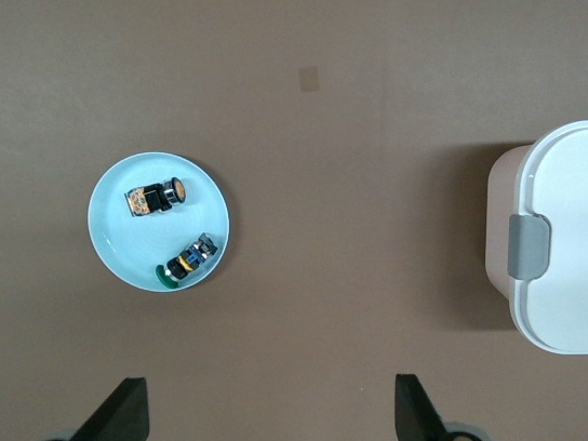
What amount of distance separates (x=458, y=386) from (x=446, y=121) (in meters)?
0.37

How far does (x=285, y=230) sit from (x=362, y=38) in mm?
263

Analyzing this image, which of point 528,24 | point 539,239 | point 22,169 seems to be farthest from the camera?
point 22,169

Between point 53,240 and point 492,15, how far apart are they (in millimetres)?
643

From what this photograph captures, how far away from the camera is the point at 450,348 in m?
0.58

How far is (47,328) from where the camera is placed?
59.7 centimetres

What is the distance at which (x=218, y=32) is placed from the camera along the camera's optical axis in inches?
20.71

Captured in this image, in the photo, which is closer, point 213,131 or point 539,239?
point 539,239

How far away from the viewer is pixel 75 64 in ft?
1.77

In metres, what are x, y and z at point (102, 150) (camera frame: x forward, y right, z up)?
(0.555, -0.253, 0.092)

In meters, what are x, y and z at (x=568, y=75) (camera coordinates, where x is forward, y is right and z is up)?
(0.519, 0.345, 0.183)

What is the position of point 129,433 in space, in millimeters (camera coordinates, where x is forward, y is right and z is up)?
(134, -53, -69)

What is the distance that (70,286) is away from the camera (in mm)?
587

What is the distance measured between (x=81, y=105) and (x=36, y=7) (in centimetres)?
12.9

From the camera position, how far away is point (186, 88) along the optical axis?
1.766 ft

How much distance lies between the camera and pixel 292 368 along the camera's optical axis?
0.59 metres

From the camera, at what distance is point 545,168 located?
1.267ft

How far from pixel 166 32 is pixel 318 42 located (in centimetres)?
19.0

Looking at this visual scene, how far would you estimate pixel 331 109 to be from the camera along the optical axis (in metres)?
0.54

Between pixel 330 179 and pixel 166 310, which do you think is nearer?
pixel 330 179

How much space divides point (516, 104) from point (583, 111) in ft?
0.28

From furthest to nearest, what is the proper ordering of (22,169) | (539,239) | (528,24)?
(22,169) → (528,24) → (539,239)
